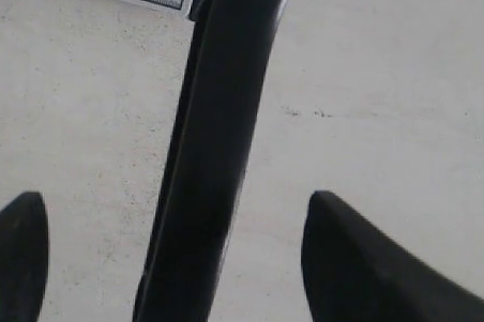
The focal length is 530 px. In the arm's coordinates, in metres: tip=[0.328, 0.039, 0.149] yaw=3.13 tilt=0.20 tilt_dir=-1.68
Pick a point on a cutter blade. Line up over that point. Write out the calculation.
Cutter blade: at (209, 175)
Where the gripper would land: (178, 227)
Offset right in the picture ~ 0.005 m
Offset up in the picture ~ 0.019 m
Picture right, in the arm's axes = (cos(yaw), sin(yaw)) = (cos(3.13), sin(3.13)) = (-1.000, 0.012)
Picture up, in the arm's axes = (-sin(yaw), cos(yaw)) = (-0.012, -1.000)
Move = offset right * picture right + offset up * picture up = 0.005 * (-1.000, 0.012) + 0.019 * (-0.012, -1.000) = (-0.005, -0.019) m
Goal = tip + move = (0.328, 0.039) + (-0.005, -0.019) = (0.323, 0.020) m
Distance to move = sqrt((-0.005)**2 + (-0.019)**2) = 0.01965 m
Lined up before moving (within 0.02 m)? 0.01965 < 0.02, so yes
